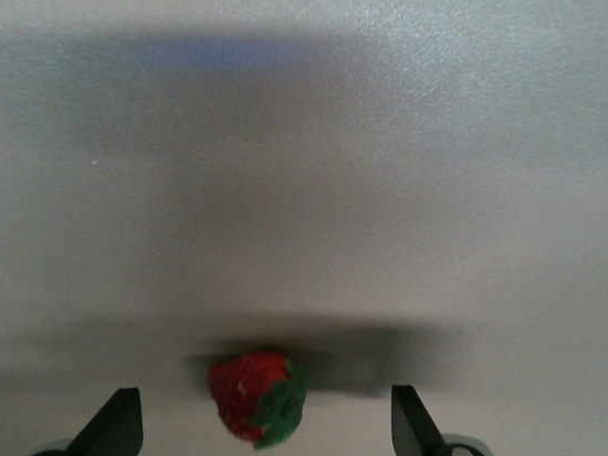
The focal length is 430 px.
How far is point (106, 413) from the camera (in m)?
0.13
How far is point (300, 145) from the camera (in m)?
0.13
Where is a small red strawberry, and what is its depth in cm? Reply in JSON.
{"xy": [256, 389], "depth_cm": 14.0}
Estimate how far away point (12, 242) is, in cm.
14.2
